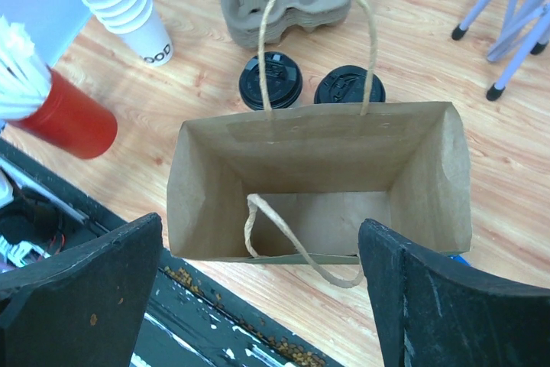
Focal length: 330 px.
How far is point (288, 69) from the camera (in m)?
0.44
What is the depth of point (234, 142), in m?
0.31
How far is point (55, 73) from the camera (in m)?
0.48
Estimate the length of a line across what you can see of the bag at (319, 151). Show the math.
Real size ≈ 22.5 cm
Opposite edges: (171, 169), (464, 135)
Size in pixels = √((464 - 171)² + (169 - 135)²) = 295 px
